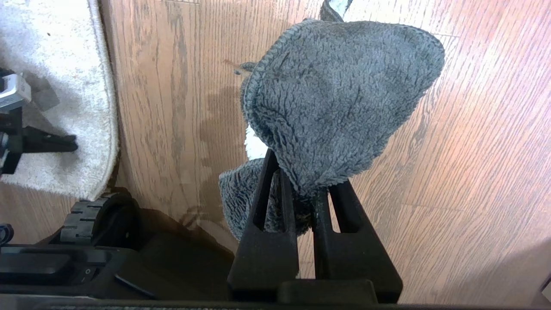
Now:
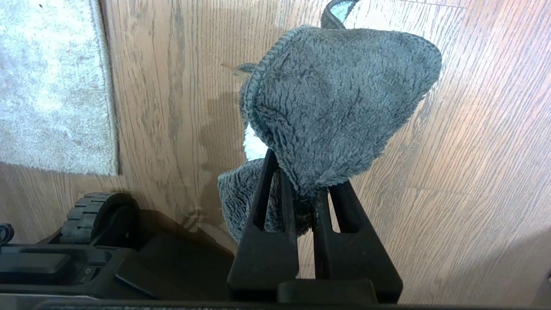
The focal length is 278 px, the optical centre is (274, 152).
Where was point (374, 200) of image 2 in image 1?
[371, 217]
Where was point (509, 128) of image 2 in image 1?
[501, 148]
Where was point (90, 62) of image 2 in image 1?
[95, 87]
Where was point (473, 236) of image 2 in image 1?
[467, 250]
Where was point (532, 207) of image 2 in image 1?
[525, 223]
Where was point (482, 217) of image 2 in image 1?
[476, 232]
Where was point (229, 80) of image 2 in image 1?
[230, 103]
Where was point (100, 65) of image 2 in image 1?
[104, 89]
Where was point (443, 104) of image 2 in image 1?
[438, 126]
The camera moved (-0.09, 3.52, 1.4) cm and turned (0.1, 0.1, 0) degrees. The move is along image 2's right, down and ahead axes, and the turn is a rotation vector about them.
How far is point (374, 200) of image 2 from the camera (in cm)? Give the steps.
Same point in image 1: (371, 217)
Lens distortion: small
Without the rotation = (371, 217) rotated by (-0.1, -0.1, 0) degrees = (370, 217)
Disparity in y = 217 − 200 = 17 px
Pixels from centre = 217 − 152 = 65 px
Depth = (focal length × move down − pixels from centre × move ahead) ÷ disparity = (278 × 3.52 − 65 × 1.4) ÷ 17 = (978.56 − 91) ÷ 17 = 887.56 ÷ 17 = 52.2 cm
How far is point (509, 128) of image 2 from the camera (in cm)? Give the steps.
Same point in image 1: (501, 148)
Lens distortion: too large to triangulate
Depth ≈ 45.3 cm
